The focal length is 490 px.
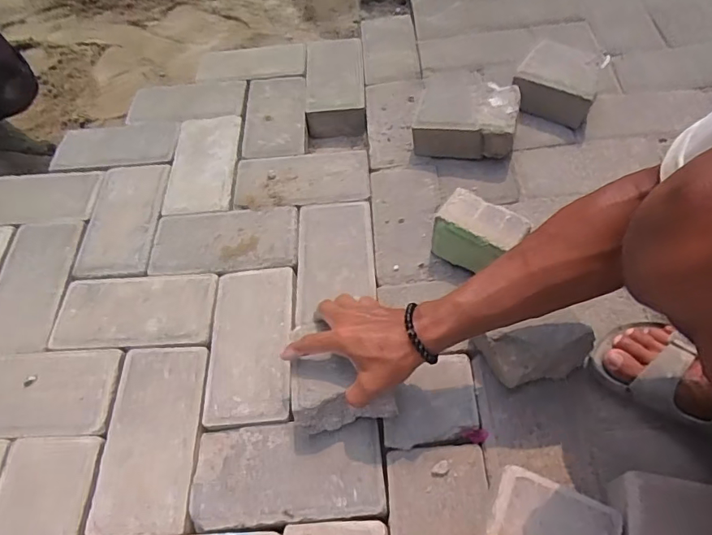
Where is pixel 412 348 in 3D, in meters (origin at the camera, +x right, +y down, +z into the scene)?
(0.052, 0.075, 0.451)

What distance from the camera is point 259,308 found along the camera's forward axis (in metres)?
0.624

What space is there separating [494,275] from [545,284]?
0.044m

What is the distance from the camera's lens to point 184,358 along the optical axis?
59.2cm

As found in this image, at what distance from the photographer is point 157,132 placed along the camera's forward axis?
2.620ft

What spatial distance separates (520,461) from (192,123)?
0.690m

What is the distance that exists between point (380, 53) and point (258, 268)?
0.476 meters

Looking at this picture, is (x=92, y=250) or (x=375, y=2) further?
(x=375, y=2)

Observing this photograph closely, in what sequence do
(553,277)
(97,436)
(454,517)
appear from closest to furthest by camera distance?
1. (553,277)
2. (454,517)
3. (97,436)

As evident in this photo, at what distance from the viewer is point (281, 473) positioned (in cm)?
51.9

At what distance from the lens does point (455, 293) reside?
1.484 ft

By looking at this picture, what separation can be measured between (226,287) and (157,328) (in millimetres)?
99

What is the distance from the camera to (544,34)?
0.844 meters

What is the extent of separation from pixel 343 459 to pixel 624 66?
0.762m

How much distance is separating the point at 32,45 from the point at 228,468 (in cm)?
102.5

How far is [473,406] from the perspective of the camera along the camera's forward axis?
21.26 inches

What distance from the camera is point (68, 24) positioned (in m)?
1.088

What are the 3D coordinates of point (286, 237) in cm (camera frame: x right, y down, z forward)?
(-9.6, -4.1, 67.3)

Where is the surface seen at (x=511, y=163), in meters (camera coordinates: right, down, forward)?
(0.230, -0.154, 0.726)

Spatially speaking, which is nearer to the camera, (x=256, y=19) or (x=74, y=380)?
(x=74, y=380)

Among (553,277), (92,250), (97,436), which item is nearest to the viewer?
(553,277)

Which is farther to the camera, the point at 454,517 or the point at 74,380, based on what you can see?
the point at 74,380

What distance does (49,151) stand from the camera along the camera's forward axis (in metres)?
0.873
